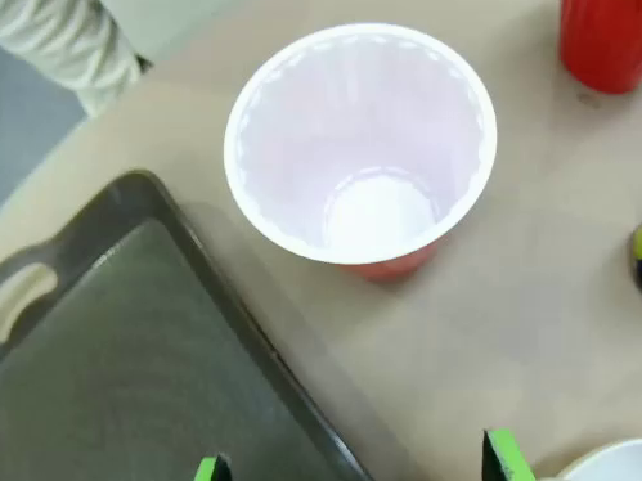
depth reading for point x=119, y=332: 24.3 cm
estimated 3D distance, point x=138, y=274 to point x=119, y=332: 3.5 cm
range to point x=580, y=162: 26.2 cm
